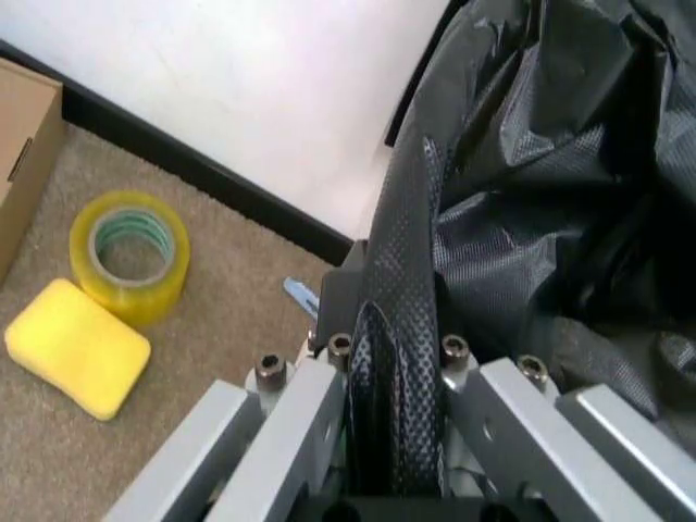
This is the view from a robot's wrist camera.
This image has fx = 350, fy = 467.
Operator: Distance of the spot at pixel (84,193) from the lens?
Robot: approx. 45.9 cm
Operator: Tell me the distance between the camera and the spot at pixel (221,440).
Robot: approx. 6.8 cm
Operator: Does the spot at pixel (290,326) lie farther from the camera than the spot at pixel (61,476)?
Robot: yes
